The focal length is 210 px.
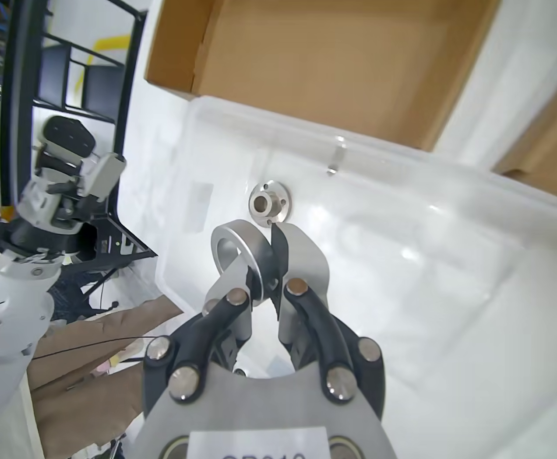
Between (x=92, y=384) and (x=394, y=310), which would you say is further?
(x=92, y=384)

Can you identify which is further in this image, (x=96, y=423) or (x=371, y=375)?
(x=96, y=423)

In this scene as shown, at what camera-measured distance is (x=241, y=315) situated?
81mm

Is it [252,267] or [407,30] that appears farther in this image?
[407,30]

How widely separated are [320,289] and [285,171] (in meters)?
0.187

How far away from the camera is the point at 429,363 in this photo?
0.196m

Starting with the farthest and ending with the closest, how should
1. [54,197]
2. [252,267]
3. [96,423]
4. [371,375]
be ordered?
[96,423], [54,197], [252,267], [371,375]

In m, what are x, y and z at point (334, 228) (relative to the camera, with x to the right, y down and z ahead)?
(0.061, 0.000, 0.231)

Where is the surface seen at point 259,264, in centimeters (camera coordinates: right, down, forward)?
(-1.0, 1.7, 10.3)

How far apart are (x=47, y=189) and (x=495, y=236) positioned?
409mm

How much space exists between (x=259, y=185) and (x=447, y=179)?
19.4cm

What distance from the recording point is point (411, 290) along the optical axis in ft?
0.656

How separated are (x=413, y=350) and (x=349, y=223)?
13.8 cm

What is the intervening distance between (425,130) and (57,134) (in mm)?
393

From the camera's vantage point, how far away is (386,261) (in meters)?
0.209

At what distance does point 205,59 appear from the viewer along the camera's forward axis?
279 millimetres

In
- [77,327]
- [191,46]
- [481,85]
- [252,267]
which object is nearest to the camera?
[252,267]

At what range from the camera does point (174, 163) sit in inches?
13.72

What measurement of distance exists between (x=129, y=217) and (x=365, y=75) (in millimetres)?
464

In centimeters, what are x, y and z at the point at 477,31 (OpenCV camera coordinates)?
(16.4, -16.3, 14.9)

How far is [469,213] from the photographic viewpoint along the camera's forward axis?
17.0 cm

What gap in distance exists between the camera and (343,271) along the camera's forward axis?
0.231 m

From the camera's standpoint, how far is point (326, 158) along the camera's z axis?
0.227 metres
